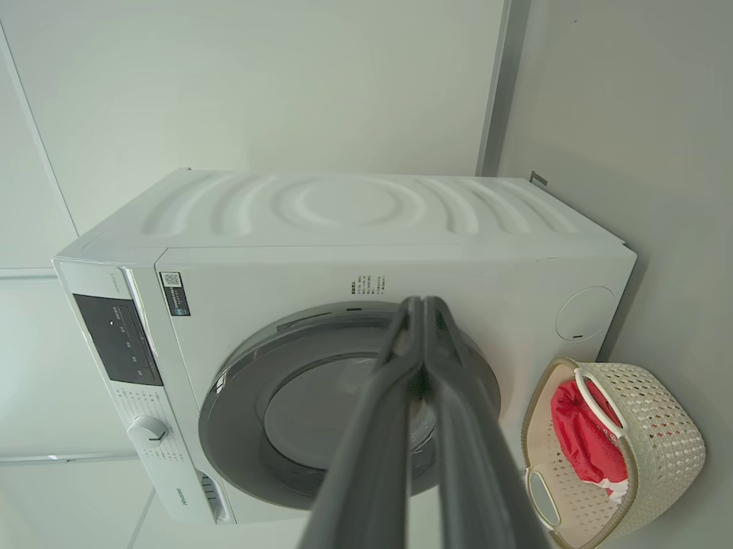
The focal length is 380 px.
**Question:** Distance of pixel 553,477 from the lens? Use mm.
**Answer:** around 580 millimeters

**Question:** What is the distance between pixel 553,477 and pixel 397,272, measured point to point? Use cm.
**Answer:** around 46.5 centimeters

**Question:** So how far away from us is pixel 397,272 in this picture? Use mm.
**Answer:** around 462 millimeters

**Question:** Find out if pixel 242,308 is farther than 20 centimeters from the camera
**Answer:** yes

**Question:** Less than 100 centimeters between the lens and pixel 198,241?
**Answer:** yes

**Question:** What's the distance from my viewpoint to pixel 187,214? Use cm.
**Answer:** around 56.4 centimeters

